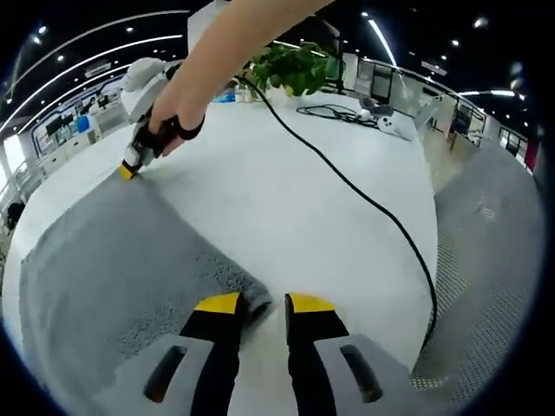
<question>Give a pixel on a white table, and its distance along the optical axis in centimetres.</question>
<answer>column 329, row 217, 19.0 centimetres</answer>
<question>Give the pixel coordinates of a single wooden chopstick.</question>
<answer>I don't see a single wooden chopstick.</answer>
